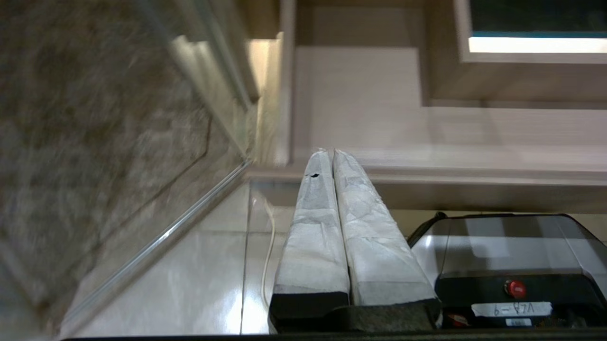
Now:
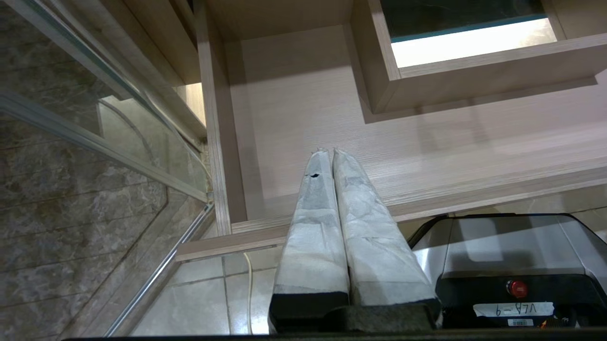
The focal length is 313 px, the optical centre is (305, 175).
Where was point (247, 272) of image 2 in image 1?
[270, 233]
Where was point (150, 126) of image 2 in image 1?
[219, 66]
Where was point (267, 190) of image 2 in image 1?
[315, 149]
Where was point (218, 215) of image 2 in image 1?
[277, 153]
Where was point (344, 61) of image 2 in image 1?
[411, 43]
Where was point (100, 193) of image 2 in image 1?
[145, 131]
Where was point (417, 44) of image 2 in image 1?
[484, 42]
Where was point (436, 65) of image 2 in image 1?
[510, 55]
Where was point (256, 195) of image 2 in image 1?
[304, 152]
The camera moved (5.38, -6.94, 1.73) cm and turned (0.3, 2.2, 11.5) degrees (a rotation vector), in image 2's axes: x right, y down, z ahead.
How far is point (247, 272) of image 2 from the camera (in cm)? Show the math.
Same point in image 1: (270, 233)
Lens distortion: small
Corrected for the turn = (270, 233) rotated by (-0.3, -2.2, -11.5) degrees = (270, 242)
Disparity in y = 242 − 272 = -30 px
Pixels from centre = 242 − 175 = 67 px
Depth = (focal length × move down − pixels from centre × move ahead) / disparity = (313 × (-6.94) − 67 × 1.73) / (-30) = (-2172.22 − 115.91) / (-30) = -2288.13 / (-30) = 76.3 cm
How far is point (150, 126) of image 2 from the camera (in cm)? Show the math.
Same point in image 1: (219, 66)
Lens distortion: small
Corrected for the turn = (219, 66) rotated by (-0.3, -2.2, -11.5) degrees = (186, 87)
Disparity in y = 87 − 126 = -39 px
Pixels from centre = 87 − 175 = -88 px
Depth = (focal length × move down − pixels from centre × move ahead) / disparity = (313 × (-6.94) − (-88) × 1.73) / (-39) = (-2172.22 − (-152.24)) / (-39) = -2019.98 / (-39) = 51.8 cm
